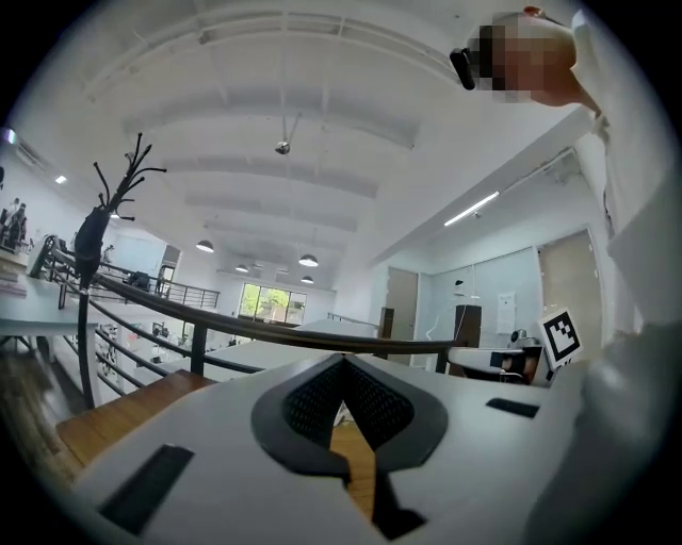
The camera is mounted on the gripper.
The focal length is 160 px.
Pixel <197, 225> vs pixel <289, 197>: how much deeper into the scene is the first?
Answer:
0.70 m
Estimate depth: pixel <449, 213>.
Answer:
1.37 m
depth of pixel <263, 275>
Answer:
6.62 m
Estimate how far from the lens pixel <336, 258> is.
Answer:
6.69 m
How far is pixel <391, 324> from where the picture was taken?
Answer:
2.35 m
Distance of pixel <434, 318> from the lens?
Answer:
3.73 m
